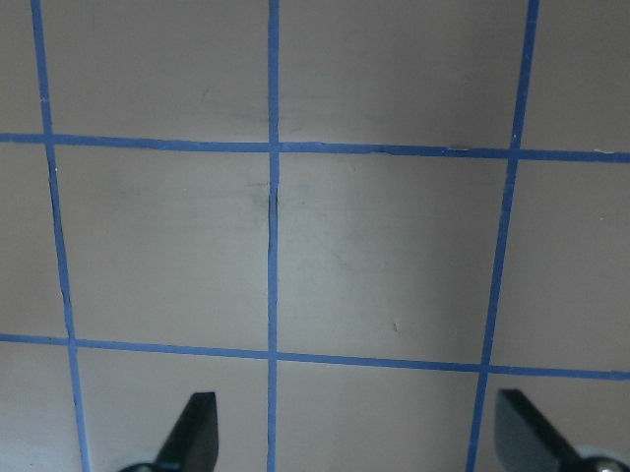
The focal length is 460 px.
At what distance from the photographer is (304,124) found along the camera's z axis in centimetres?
45.9

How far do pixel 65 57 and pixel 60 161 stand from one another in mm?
107

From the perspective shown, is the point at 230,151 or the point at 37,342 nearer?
the point at 230,151

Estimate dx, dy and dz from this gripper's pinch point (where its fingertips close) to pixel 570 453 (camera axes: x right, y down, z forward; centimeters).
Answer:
(5.0, -0.5, -5.0)

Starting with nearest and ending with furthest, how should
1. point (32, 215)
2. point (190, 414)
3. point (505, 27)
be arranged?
1. point (190, 414)
2. point (505, 27)
3. point (32, 215)

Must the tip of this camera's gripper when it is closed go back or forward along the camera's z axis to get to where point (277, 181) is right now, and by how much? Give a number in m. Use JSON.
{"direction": "forward", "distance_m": 0.314}

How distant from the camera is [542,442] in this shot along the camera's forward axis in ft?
0.374

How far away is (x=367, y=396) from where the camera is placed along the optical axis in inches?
20.88

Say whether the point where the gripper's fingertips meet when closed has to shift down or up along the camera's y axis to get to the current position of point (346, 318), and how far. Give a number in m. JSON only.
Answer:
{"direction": "down", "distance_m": 0.034}

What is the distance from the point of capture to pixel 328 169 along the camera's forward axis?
1.536ft

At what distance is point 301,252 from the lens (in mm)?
492

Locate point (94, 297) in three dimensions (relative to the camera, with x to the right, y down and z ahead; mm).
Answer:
(-257, 71, 522)

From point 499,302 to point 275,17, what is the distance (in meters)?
0.372

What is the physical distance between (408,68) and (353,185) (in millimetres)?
124

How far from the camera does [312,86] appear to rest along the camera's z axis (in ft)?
1.473

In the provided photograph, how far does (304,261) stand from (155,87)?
235mm

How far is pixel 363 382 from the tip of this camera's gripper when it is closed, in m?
0.384

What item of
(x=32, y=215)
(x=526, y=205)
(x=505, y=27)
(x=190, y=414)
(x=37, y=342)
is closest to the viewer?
(x=190, y=414)

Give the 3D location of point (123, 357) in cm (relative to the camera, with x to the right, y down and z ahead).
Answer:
(-23.2, 14.5, 53.9)

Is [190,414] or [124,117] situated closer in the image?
[190,414]

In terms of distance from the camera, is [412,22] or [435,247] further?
[435,247]

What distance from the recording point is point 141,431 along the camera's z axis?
563 millimetres

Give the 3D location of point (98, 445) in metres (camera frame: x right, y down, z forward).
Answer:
(-0.278, 0.267, 0.573)

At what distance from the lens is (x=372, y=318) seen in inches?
19.91

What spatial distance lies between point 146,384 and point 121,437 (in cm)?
8.5

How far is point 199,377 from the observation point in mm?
539

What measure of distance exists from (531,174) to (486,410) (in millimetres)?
272
